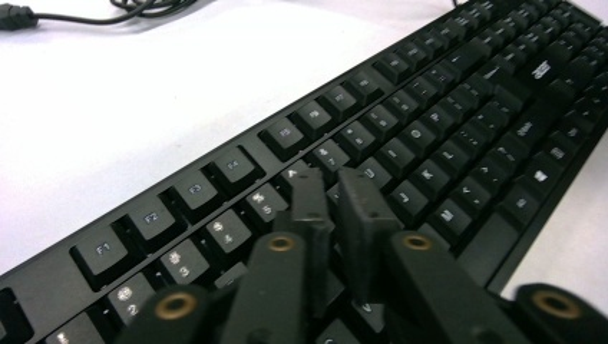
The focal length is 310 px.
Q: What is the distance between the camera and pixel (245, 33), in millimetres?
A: 210 mm
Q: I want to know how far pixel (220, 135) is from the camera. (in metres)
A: 0.167 m
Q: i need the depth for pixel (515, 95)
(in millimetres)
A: 188 mm
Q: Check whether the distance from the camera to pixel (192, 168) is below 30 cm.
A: yes
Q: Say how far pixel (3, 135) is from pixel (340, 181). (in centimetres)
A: 16.4 cm
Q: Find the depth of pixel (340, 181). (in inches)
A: 3.9 in
